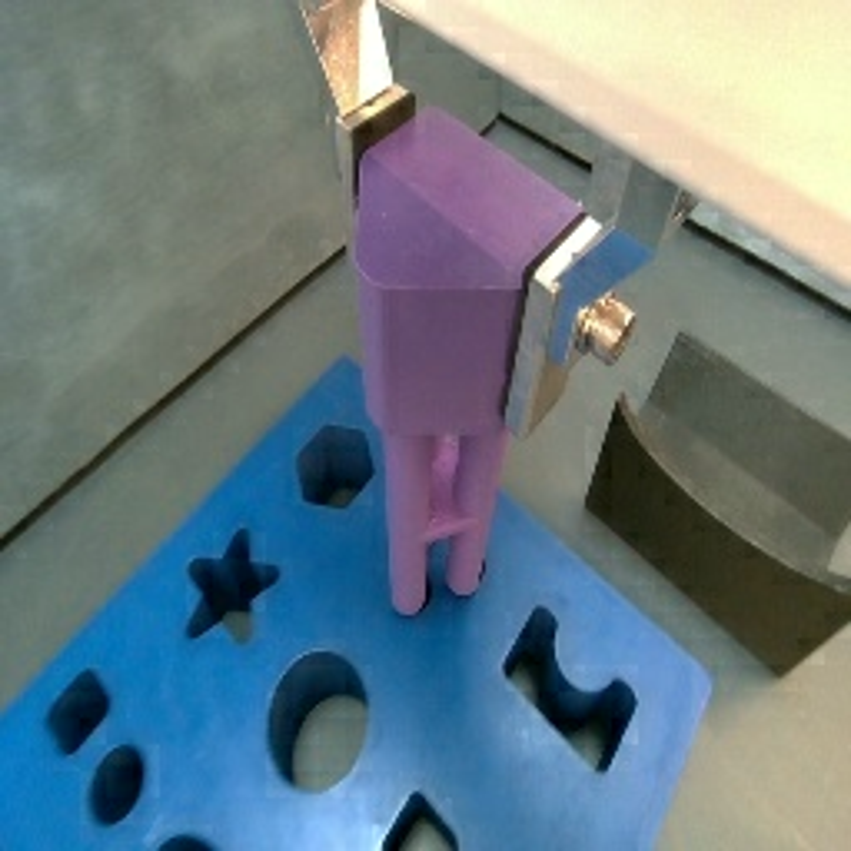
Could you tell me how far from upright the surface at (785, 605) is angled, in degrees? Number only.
0
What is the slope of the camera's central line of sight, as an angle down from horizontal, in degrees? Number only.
52
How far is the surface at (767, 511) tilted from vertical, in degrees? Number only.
87
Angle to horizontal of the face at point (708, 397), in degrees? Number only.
39
